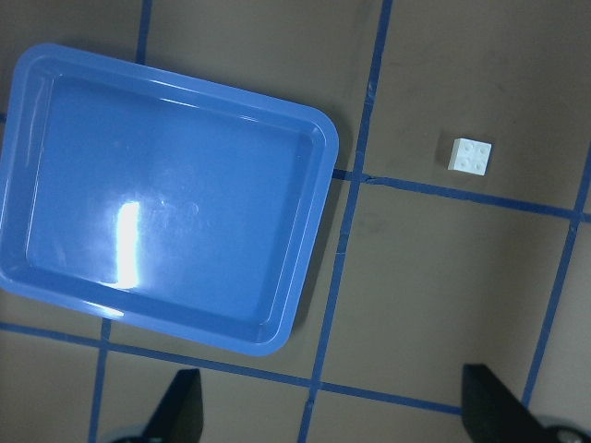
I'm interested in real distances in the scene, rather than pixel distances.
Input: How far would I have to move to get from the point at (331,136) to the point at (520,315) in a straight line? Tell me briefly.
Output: approx 28.8 cm
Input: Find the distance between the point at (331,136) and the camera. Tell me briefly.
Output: Its depth is about 42.5 cm.
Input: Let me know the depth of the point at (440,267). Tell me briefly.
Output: Approximately 47.1 cm.
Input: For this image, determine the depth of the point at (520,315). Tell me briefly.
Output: 47.5 cm, roughly.
